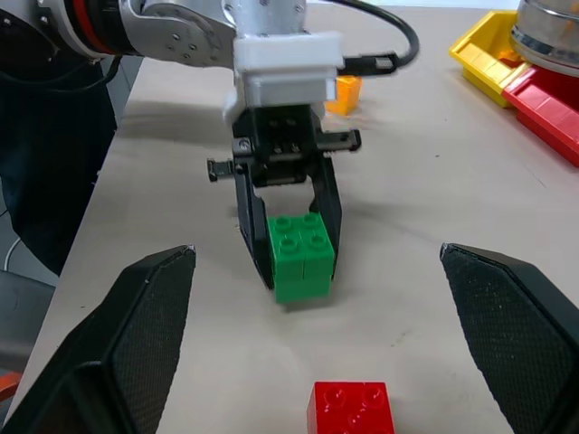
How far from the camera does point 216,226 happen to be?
247 millimetres

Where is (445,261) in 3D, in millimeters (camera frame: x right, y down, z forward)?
(45, 13, 101)

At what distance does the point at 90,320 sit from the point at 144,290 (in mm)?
10

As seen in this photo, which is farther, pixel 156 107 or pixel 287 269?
pixel 156 107

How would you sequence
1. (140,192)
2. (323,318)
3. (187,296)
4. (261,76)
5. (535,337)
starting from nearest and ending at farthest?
(535,337)
(187,296)
(261,76)
(323,318)
(140,192)

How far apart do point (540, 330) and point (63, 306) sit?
22.6 cm

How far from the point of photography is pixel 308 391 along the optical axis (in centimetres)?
17.5

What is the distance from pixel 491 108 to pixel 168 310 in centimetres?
44.3

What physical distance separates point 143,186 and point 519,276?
262mm

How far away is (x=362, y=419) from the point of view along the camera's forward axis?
0.137 meters

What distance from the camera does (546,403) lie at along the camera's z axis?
63 millimetres

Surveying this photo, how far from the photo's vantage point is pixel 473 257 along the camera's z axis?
3.42 inches

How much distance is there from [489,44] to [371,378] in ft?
1.530

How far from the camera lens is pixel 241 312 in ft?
0.663

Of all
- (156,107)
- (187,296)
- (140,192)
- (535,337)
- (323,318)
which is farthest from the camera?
(156,107)

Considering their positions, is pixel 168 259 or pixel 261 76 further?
pixel 261 76

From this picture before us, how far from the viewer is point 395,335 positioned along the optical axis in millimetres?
197

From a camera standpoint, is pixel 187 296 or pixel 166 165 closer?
pixel 187 296

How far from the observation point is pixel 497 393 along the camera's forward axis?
7.7 cm

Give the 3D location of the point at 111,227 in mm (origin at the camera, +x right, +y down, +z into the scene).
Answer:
(-120, 8, 248)

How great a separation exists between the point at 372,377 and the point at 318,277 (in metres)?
0.057

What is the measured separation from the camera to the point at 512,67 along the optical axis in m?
0.420

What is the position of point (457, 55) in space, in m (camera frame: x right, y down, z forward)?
(0.215, -0.202, 0.447)
